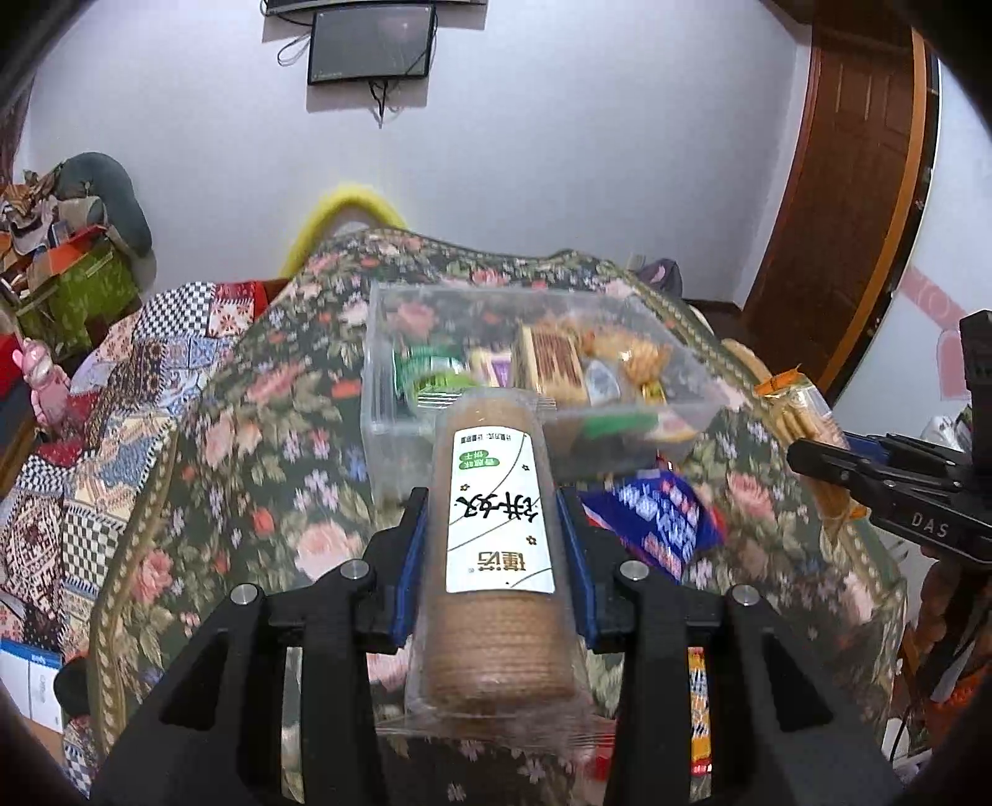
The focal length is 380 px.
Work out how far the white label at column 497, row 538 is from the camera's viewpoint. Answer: I'd estimate 3.5 inches.
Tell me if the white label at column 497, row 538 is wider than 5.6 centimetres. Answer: No
